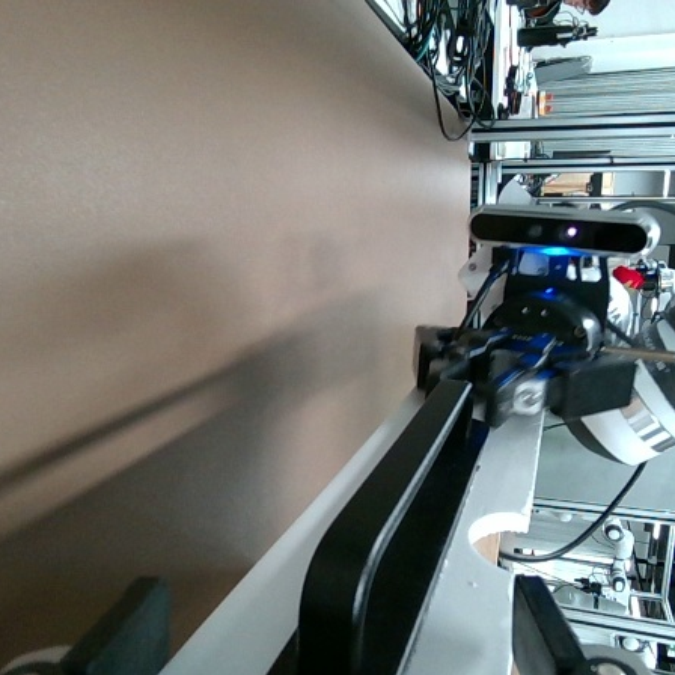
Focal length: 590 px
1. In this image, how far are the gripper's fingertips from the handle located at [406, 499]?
33 millimetres
